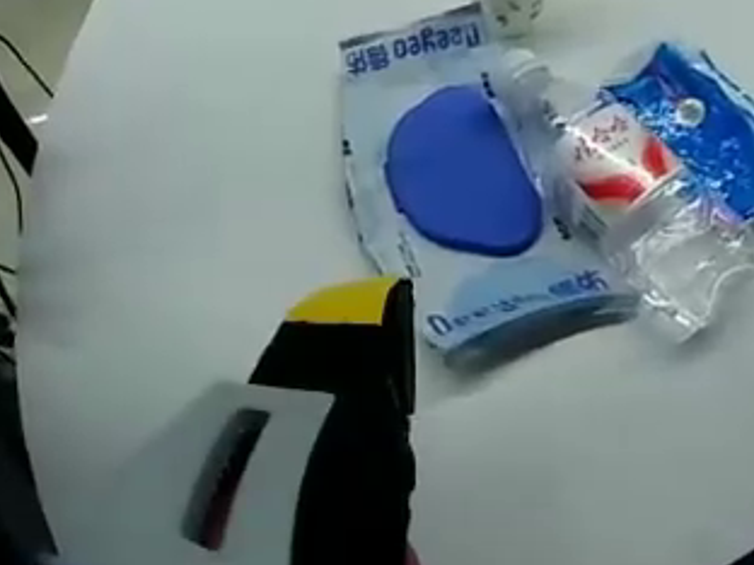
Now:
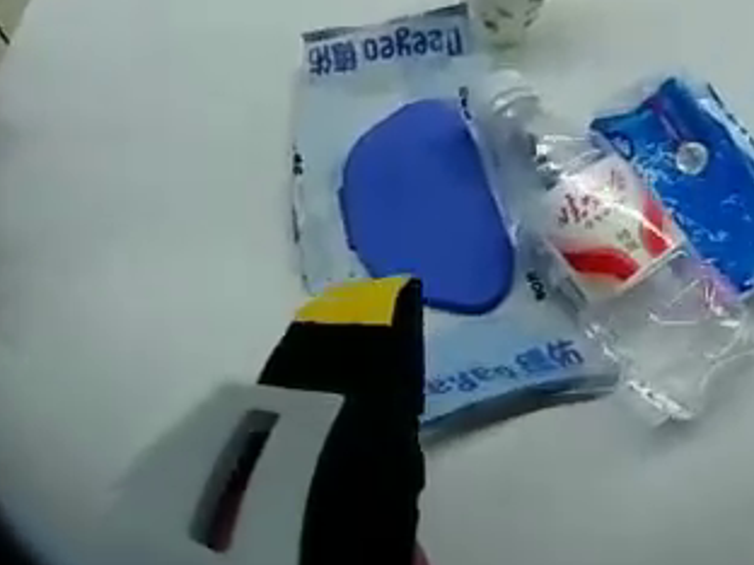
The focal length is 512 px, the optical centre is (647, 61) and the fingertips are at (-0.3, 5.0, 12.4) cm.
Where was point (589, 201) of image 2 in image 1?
[598, 140]
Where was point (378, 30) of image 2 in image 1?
[405, 31]
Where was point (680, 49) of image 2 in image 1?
[674, 25]
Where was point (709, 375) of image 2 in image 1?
[718, 284]
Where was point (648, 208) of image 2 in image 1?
[650, 146]
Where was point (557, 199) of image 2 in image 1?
[570, 142]
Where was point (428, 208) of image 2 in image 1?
[463, 171]
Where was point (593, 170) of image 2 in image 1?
[597, 116]
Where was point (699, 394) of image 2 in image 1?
[712, 303]
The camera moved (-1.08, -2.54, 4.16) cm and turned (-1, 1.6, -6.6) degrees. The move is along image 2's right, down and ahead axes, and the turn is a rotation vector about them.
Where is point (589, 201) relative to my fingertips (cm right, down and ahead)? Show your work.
In image 1: (598, 140)
Lens distortion: small
With the camera's turn undone = (598, 140) rotated by (1, -1.6, 6.6) degrees = (575, 124)
Parallax in y = 124 - 201 = -77 px
Pixels from centre = 124 - 61 = 63 px
Depth = (focal length × move down - pixels from centre × move ahead) / parallax = (512 × (-2.54) - 63 × 4.16) / (-77) = (-1300.48 - 262.08) / (-77) = -1562.56 / (-77) = 20.3 cm
Right of the camera ≈ -2.4 cm
Down from the camera ≈ 5.8 cm
Offset = (right, down, depth) - fingertips = (-2.4, 5.8, 20.3) - (-0.3, 5.0, 12.4) = (-2.1, 0.8, 7.9) cm
Between the fingers? no
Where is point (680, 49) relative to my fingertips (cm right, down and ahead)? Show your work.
In image 1: (674, 25)
Lens distortion: small
With the camera's turn undone = (674, 25) rotated by (1, -1.6, 6.6) degrees = (664, 19)
Parallax in y = 19 - 49 = -30 px
Pixels from centre = 19 - 61 = -42 px
Depth = (focal length × move down - pixels from centre × move ahead) / parallax = (512 × (-2.54) - (-42) × 4.16) / (-30) = (-1300.48 - (-174.72)) / (-30) = -1125.76 / (-30) = 37.5 cm
Right of the camera = (x - centre x) × depth / focal length = (680 - 647) × 37.5 / 512 = 2.4 cm
Down from the camera = (y - centre y) × depth / focal length = (49 - 61) × 37.5 / 512 = -0.9 cm
Offset = (right, down, depth) - fingertips = (2.4, -0.9, 37.5) - (-0.3, 5.0, 12.4) = (2.7, -5.9, 25.1) cm
Between the fingers? no
